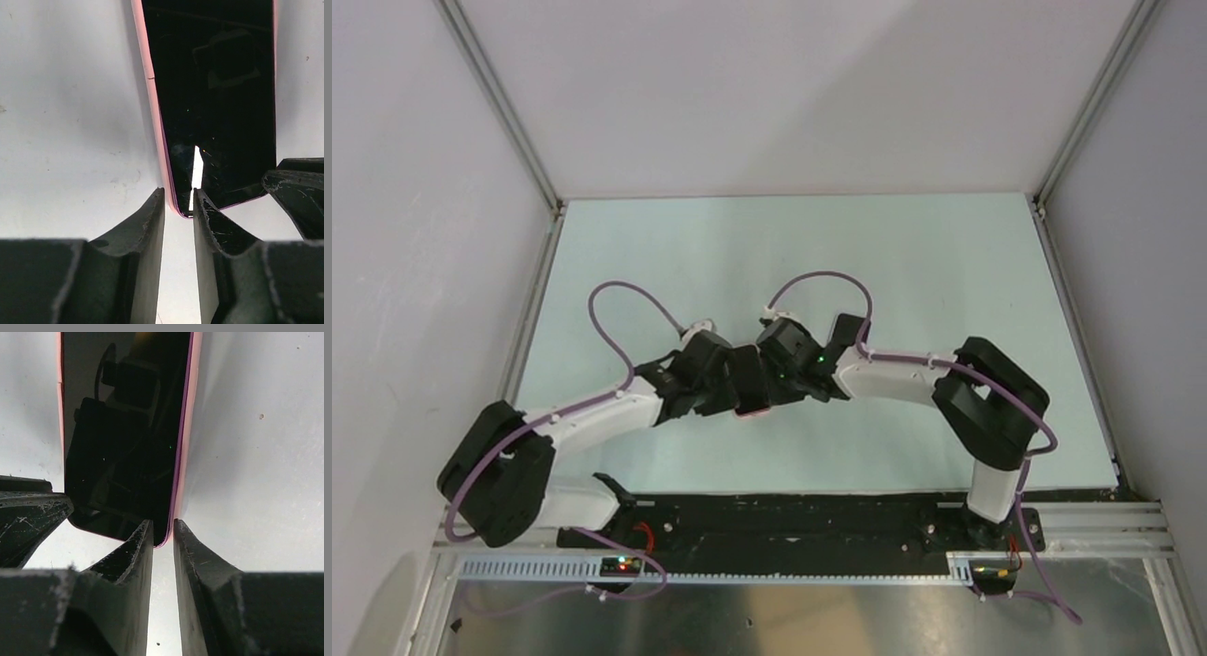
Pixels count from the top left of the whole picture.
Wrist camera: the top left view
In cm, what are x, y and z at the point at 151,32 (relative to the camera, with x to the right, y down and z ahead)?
(-0.5, -6.0, 12.3)

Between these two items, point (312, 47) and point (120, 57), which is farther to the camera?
point (312, 47)

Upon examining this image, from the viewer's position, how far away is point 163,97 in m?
0.135

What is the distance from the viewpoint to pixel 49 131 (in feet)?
0.461

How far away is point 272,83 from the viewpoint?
148 millimetres

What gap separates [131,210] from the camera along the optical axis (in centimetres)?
17.1

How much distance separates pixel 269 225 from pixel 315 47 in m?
0.136

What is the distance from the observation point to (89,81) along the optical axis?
0.137 meters

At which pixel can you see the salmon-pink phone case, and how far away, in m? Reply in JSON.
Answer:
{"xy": [156, 115], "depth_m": 0.139}

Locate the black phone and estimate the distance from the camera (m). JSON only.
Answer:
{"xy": [220, 101], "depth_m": 0.144}

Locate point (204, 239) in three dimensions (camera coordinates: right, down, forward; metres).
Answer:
(0.014, 0.025, 0.086)

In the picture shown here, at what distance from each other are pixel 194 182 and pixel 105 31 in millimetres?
93

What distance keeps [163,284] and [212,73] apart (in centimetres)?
15.6

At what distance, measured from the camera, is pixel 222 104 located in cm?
14.5

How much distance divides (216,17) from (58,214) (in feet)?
0.452

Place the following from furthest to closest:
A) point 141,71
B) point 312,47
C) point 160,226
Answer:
point 312,47
point 141,71
point 160,226

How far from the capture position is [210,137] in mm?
150

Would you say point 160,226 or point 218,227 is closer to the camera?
point 218,227

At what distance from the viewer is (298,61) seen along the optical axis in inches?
6.45
